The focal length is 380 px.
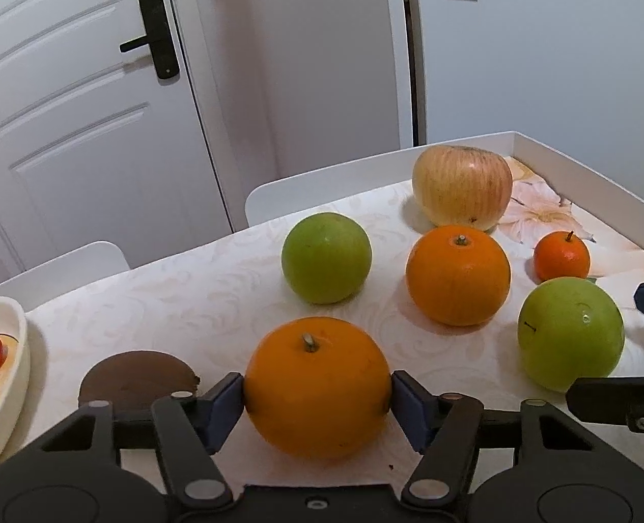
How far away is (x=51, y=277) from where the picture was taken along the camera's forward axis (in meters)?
0.254

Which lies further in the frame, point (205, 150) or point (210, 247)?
point (205, 150)

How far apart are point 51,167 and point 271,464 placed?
115.5 centimetres

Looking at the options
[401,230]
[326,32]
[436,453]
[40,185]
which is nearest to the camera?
[436,453]

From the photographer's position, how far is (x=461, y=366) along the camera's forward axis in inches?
6.91

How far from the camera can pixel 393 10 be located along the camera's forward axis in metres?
0.304

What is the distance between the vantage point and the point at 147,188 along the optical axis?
1067mm

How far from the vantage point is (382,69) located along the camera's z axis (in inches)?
14.27

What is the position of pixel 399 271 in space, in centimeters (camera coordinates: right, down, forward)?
(4.9, 0.6, 24.0)

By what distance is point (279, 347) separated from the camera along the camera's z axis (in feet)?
0.443

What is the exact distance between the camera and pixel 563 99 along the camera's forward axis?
0.426m

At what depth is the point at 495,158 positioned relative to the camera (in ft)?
0.775

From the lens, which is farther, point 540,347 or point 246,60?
point 246,60

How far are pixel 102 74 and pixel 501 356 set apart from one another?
1122 millimetres

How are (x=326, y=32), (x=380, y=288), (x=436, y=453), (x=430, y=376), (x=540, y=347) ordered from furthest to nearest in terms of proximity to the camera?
(x=326, y=32)
(x=380, y=288)
(x=430, y=376)
(x=540, y=347)
(x=436, y=453)

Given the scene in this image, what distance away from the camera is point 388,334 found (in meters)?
0.200

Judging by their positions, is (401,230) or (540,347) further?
(401,230)

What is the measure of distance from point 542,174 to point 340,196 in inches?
7.72

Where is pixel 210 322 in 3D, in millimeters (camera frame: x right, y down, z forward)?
(-69, 37, 224)

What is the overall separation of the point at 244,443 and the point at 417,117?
0.363 metres

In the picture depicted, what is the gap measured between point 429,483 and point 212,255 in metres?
0.249

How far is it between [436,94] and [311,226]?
259 millimetres

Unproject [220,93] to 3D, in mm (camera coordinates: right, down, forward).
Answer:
(-289, -487, 995)
